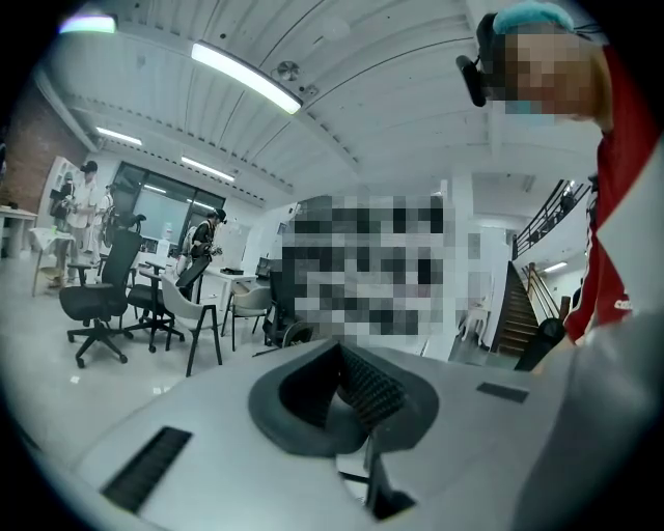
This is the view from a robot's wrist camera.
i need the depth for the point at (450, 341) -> around 1.222m
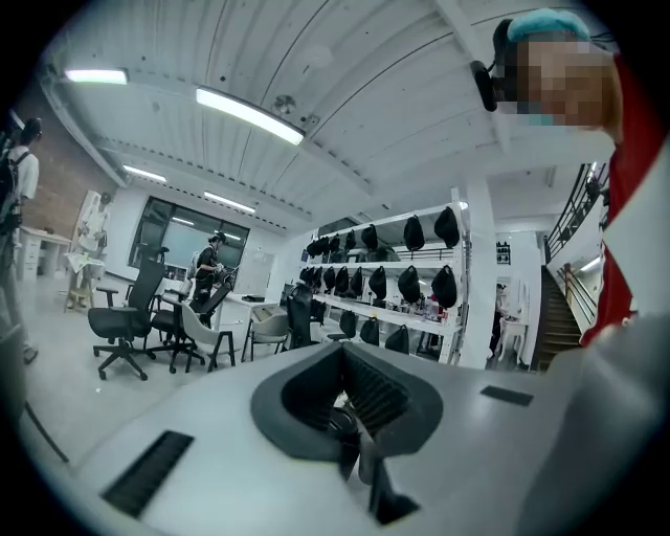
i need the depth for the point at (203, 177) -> around 2.419m
